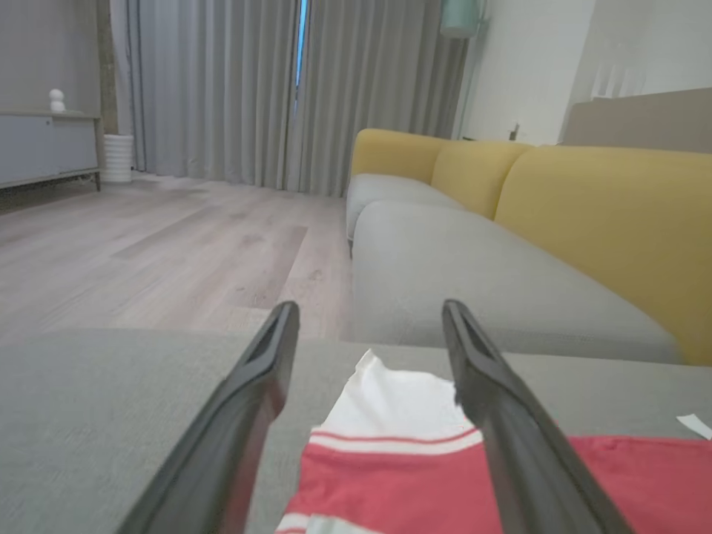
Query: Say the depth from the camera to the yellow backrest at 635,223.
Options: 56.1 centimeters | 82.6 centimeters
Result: 82.6 centimeters
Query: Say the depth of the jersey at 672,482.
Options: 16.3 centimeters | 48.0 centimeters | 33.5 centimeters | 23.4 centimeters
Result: 23.4 centimeters
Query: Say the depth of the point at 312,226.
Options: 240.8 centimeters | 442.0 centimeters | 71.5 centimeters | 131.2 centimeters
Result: 240.8 centimeters
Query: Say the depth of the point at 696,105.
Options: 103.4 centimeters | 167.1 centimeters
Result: 103.4 centimeters
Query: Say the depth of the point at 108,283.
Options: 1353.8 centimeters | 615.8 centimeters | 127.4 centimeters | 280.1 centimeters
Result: 127.4 centimeters
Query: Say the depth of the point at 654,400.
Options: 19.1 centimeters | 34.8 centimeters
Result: 34.8 centimeters
